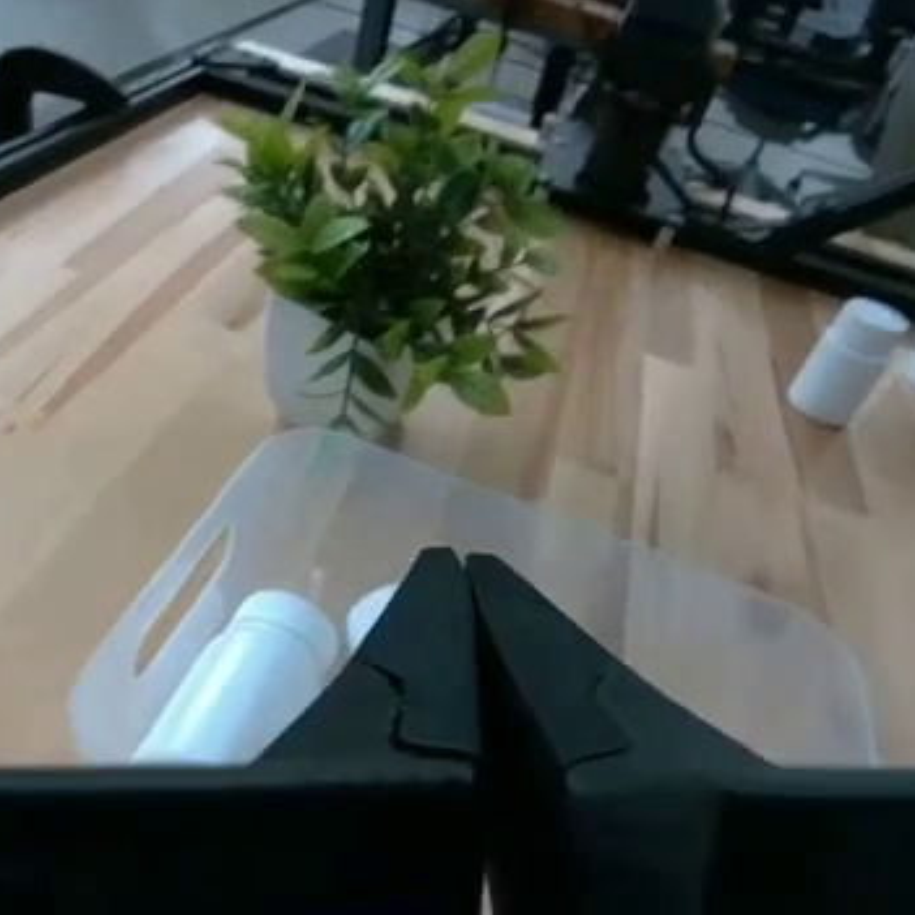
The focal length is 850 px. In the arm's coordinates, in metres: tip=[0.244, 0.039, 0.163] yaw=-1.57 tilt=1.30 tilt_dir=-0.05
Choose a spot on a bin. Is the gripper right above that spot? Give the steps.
Bin: at (699, 626)
Spot straight below the gripper: below the picture
Gap right in the picture ≈ 0.153 m
Gap up in the picture ≈ 0.168 m
Picture right, in the arm's axes = (cos(yaw), sin(yaw)) = (cos(-1.57), sin(-1.57)) = (0.001, -1.000)
Picture up, in the arm's axes = (-sin(yaw), cos(yaw)) = (1.000, 0.001)
Move = gap right * picture right + gap up * picture up = 0.153 * (0.001, -1.000) + 0.168 * (1.000, 0.001) = (0.168, -0.153) m
Goal = tip + move = (0.244, 0.039) + (0.168, -0.153) = (0.412, -0.114) m
Length of the move = sqrt(0.168^2 + (-0.153)^2) = 0.227 m
Lined up (within 0.02 m)? 0.227 >= 0.02, so no
